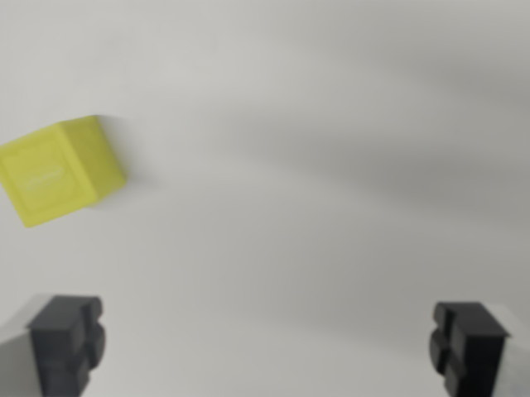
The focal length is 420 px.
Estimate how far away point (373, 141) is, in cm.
31.3
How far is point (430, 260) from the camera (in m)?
0.34
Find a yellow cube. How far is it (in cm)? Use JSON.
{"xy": [60, 169], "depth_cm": 26.9}
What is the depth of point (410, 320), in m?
0.35
